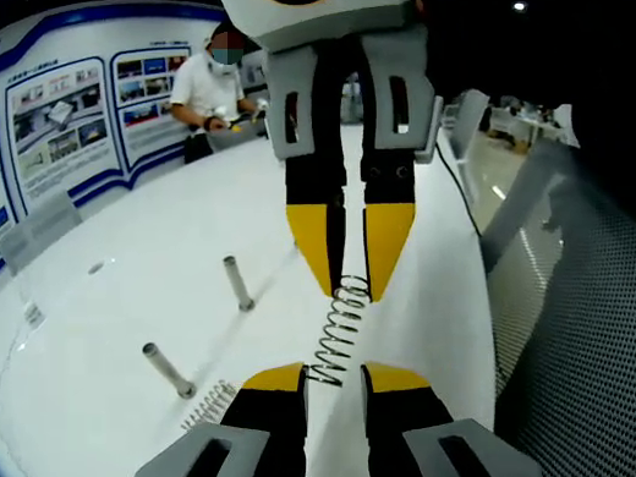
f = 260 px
I want to know how far the spot at pixel (252, 209) is from the camera.
A) 46.9 cm
B) 29.1 cm
A)
Please report the distance between the lens and the spot at pixel (380, 210).
A) 5.4 cm
B) 10.1 cm
C) 2.9 cm
B)
depth from camera for the spot at pixel (168, 91)
A) 65.2 cm
B) 188.7 cm
C) 110.9 cm
B)
How far does the spot at pixel (273, 160) lie from the point of view of this shot?
A) 83.1 cm
B) 123.4 cm
C) 56.0 cm
A)
Tell me whether the spot at pixel (519, 262) is closer to the camera than the spot at pixel (125, 217).
A) No
B) Yes
B)
Find the distance between the spot at pixel (273, 160) and the spot at pixel (519, 262).
A) 212.0 cm
B) 76.7 cm
C) 127.5 cm
D) 352.3 cm
B)
Could you tell me how far apart the spot at pixel (125, 217) and the spot at pixel (414, 157) really are?
A) 76.5 cm
B) 39.6 cm
C) 147.9 cm
D) 286.0 cm
A)
what depth is the spot at pixel (414, 157) at
A) 4.6 cm
B) 9.4 cm
B)
